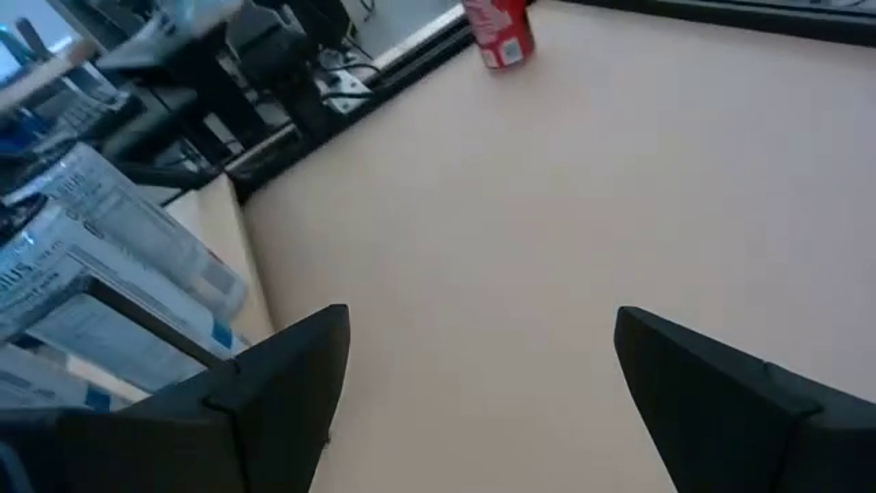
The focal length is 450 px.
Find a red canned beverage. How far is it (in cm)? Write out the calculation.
Position in the image: (490, 25)
Endpoints: (475, 35), (528, 24)
Size in the image = √((528 − 475)² + (35 − 24)²) = 54 px
Real size ≈ 6.1 cm
Depth = focal length × real size / size in the image = 450 × 6.1 / 54 = 50.8 cm
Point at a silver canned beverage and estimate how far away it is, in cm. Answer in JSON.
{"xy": [71, 173], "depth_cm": 25.8}
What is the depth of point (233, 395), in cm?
6.2
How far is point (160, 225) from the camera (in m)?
0.302
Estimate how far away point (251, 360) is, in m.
0.074
